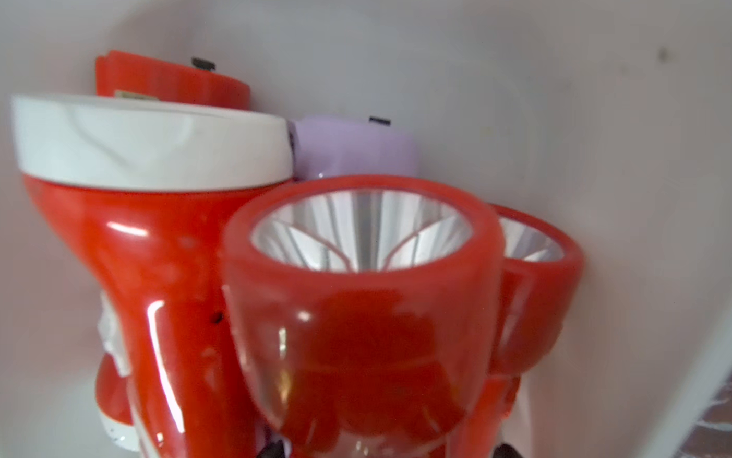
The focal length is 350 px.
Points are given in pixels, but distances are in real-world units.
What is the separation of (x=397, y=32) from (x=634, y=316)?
3.64 inches

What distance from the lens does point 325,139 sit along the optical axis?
8.7 cm

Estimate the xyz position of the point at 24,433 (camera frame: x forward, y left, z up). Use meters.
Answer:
(0.110, 0.105, -0.059)

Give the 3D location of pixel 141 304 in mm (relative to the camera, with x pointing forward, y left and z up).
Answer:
(68, 42, -13)

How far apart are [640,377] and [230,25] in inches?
5.47

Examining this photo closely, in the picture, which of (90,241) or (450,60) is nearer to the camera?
(90,241)

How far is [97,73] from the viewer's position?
10.5 centimetres

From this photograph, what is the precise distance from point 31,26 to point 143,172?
0.210ft

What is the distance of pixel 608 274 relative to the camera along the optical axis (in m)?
0.074

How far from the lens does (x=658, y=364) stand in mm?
58

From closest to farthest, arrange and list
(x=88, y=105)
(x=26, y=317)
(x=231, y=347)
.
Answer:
(x=88, y=105) < (x=231, y=347) < (x=26, y=317)

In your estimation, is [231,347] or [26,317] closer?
[231,347]

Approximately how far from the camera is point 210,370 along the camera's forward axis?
0.076 m

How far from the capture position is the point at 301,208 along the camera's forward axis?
0.071 m

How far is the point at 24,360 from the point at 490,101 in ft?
0.506

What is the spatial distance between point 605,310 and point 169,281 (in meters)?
0.089

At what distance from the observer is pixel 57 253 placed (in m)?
0.110

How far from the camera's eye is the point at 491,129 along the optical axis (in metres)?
0.109

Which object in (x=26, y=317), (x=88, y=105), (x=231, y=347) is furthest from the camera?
(x=26, y=317)

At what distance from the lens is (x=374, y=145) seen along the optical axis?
3.50 inches

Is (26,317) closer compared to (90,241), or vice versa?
(90,241)

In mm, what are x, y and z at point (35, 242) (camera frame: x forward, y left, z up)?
(103, 91, -4)

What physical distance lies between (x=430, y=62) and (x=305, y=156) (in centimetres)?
5.0
